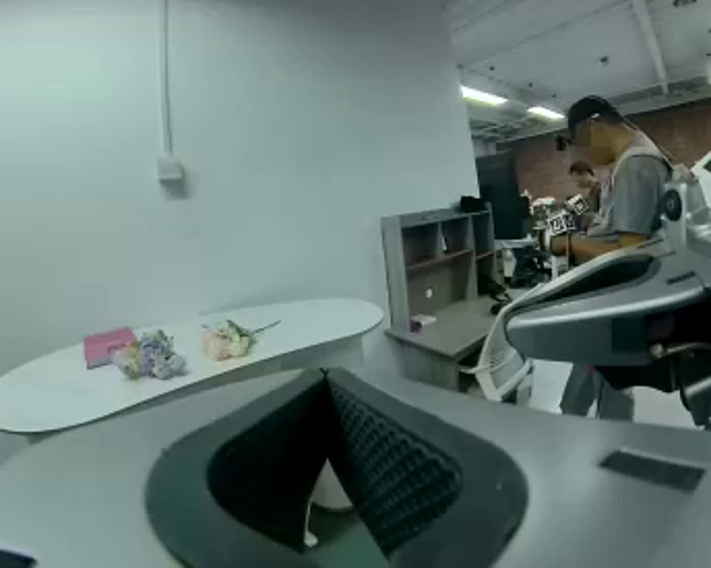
1. Give me the range from the camera to point (120, 127).
2.8ft
2. Is the table at (60, 391) nearer the camera than point (286, 118), or is it the reverse?
the table at (60, 391)
3. Between point (393, 54) and point (530, 158), what's closest to the camera?
point (393, 54)
4. How far does the camera sit from point (311, 143)?
4.3ft
5. Given point (220, 288) and point (495, 199), return the one closer to the camera.
point (220, 288)
